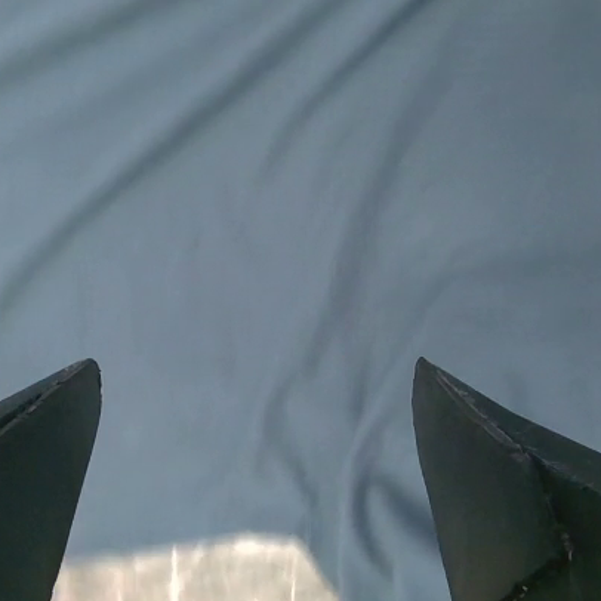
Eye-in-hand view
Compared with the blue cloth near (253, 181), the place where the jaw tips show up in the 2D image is lower.
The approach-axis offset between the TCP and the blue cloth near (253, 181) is 16.2 centimetres.
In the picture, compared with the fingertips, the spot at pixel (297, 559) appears lower.
